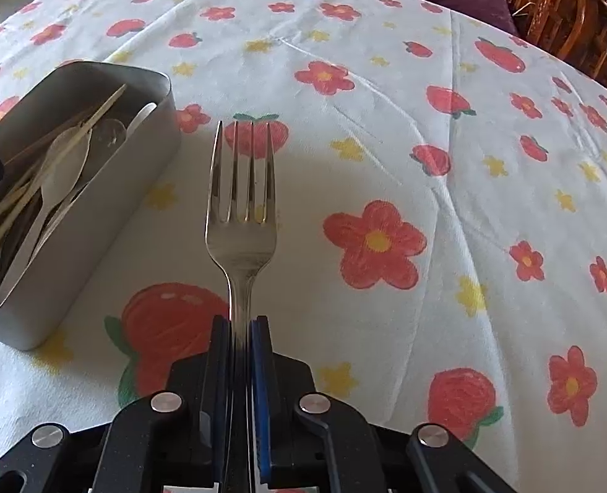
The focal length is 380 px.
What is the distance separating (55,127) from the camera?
0.869 feet

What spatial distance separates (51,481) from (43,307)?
0.16 m

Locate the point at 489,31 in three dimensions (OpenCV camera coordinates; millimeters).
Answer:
(306, -324, 475)

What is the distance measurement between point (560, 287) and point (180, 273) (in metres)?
0.28

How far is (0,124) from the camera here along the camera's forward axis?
20.7 cm

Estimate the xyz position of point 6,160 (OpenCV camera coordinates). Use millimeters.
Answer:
(-227, -67, 224)

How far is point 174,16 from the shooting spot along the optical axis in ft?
1.30

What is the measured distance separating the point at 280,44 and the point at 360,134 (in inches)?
6.14

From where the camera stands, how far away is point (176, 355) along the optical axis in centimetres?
19.7

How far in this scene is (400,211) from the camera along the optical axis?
26.5 centimetres

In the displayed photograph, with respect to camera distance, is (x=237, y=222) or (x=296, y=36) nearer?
(x=237, y=222)

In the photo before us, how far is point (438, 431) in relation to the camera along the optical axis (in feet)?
0.24

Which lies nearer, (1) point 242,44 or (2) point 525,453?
(2) point 525,453

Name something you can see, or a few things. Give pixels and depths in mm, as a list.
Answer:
- tray (117,201): 216 mm
- metal fork (241,242): 144 mm
- white cloth (427,163): 294 mm

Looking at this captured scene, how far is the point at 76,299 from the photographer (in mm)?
204

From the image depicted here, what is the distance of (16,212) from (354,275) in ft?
0.80

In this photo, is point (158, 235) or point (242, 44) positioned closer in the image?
point (158, 235)

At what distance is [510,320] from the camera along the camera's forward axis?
23.0 cm
